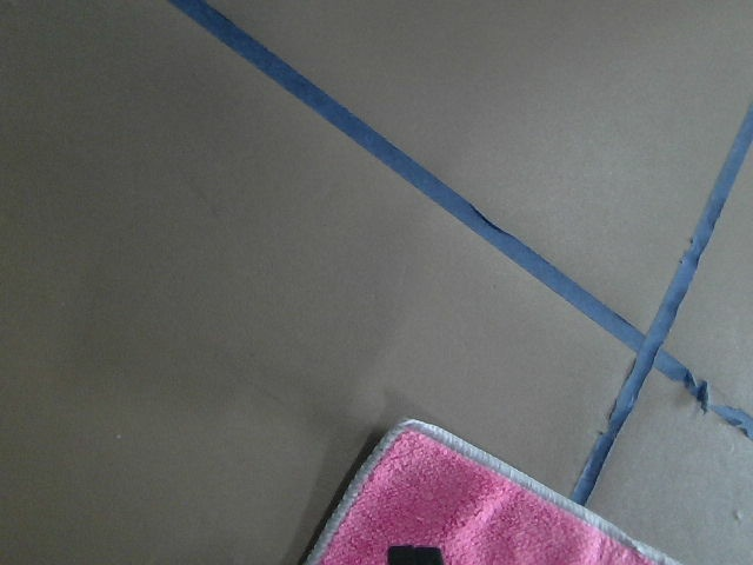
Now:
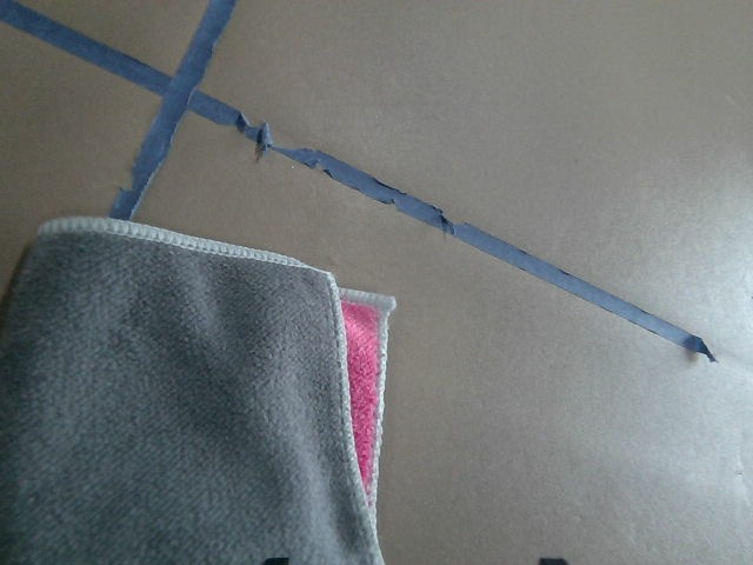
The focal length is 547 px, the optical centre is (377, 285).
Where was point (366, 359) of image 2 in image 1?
out of view
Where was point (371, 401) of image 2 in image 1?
out of view
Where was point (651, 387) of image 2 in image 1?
out of view
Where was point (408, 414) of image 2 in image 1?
out of view
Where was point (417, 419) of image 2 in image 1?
out of view
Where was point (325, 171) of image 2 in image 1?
[743, 430]
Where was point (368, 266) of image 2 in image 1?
out of view
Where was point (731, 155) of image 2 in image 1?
out of view
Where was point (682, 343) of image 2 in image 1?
out of view
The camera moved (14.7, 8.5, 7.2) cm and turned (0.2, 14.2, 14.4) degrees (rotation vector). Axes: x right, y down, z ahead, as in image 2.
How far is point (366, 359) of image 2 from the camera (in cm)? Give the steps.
Match in image 1: out of view, so can't triangulate
Depth by eye ≈ 22.7 cm
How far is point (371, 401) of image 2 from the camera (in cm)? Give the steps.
Match in image 1: out of view, so can't triangulate
Depth by eye ≈ 22.3 cm
